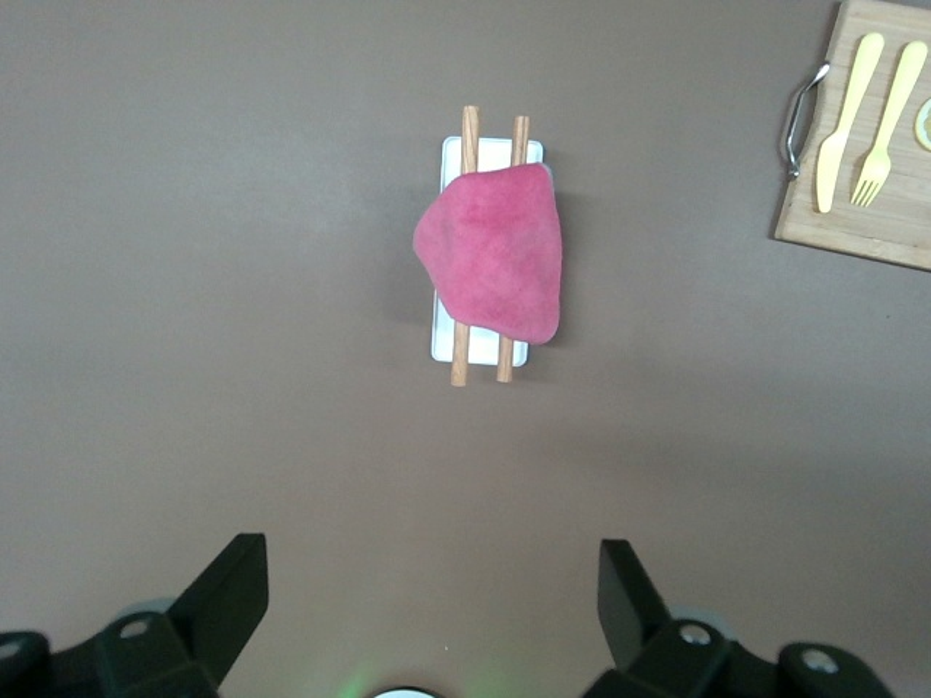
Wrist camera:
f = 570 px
> Operator question: is the fuzzy pink cloth located at (486, 240) on the right of the gripper?
A) No B) Yes
B
> What is the projected distance from the fingertips to the fuzzy pink cloth located at (486, 240) along the approach direction?
A) 33.1 centimetres B) 20.9 centimetres C) 52.3 centimetres
A
> How far above or below the gripper's pointing line is the fuzzy pink cloth located at (486, 240) in the wrist camera image?
A) up by 13.2 centimetres B) down by 13.2 centimetres
A
